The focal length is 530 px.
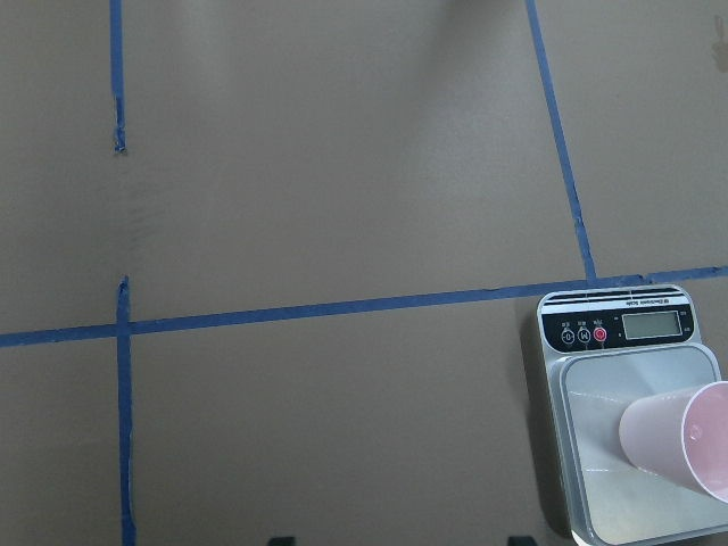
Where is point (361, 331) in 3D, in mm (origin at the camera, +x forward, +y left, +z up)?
(436, 3, -46)

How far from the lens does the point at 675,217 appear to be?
505mm

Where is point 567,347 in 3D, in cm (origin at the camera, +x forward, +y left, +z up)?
(44.0, -16.8, -5.9)

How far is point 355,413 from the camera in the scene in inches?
16.56

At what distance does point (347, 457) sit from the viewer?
41.2cm

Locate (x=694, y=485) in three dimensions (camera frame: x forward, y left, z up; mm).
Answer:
(335, -210, -133)

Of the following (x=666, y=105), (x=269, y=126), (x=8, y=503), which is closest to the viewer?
(x=8, y=503)

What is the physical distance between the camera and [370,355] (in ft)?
1.420

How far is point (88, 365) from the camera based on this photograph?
39.9 cm

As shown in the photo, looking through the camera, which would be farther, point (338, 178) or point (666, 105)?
point (666, 105)

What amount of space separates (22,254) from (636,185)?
53.9 cm

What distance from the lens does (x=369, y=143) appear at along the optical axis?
47.4 centimetres

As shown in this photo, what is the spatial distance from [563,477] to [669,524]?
3.40 inches

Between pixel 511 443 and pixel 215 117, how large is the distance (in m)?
0.371

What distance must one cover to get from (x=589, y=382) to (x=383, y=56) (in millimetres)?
341

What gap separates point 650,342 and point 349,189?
0.289m

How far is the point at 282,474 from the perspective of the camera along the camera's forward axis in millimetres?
403

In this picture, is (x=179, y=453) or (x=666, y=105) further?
(x=666, y=105)

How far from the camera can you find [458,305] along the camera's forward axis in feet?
1.488

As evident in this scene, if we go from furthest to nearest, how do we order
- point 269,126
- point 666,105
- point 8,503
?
point 666,105 > point 269,126 > point 8,503

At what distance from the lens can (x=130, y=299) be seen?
41.4cm

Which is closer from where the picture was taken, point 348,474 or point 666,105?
point 348,474

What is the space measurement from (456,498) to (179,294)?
10.75 inches
